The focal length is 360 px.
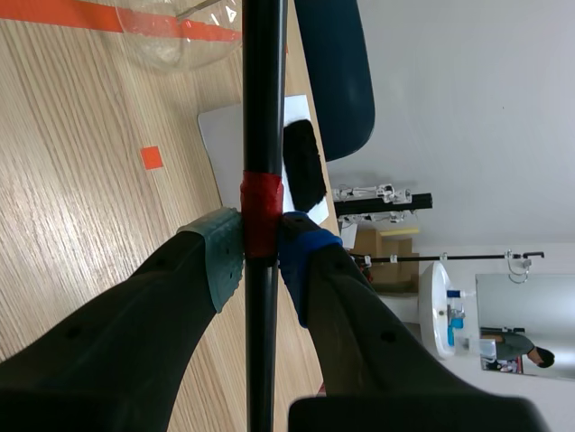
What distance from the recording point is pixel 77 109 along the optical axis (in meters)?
0.26

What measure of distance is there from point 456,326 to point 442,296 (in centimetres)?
24.1

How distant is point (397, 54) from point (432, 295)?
1409 millimetres

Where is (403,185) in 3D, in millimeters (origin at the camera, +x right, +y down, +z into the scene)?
(696, -182, 2116)

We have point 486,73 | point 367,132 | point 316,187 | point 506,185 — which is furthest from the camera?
point 506,185

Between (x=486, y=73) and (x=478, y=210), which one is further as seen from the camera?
(x=478, y=210)

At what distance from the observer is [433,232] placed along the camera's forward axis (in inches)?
99.83

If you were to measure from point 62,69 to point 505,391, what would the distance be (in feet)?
8.84

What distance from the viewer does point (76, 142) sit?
25.6 centimetres

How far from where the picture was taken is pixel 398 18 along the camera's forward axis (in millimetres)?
1264

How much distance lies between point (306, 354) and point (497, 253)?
242.9cm

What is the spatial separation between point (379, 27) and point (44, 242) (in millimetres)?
1398

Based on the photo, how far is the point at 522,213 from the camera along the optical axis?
2125 millimetres

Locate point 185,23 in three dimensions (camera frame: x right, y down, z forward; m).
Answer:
(-0.105, -0.198, 0.359)

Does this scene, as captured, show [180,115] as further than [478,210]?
No

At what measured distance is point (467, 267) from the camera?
99.74 inches

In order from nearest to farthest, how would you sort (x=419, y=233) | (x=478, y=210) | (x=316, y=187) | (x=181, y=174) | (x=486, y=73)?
(x=181, y=174) < (x=316, y=187) < (x=486, y=73) < (x=478, y=210) < (x=419, y=233)

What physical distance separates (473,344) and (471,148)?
1344 millimetres

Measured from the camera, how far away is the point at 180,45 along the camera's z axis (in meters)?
0.35

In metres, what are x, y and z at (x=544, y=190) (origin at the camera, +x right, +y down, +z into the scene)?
(1.417, -0.142, 1.896)

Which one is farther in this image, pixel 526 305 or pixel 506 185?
pixel 526 305

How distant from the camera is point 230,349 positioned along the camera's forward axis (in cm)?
39.4

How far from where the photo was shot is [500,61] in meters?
1.31
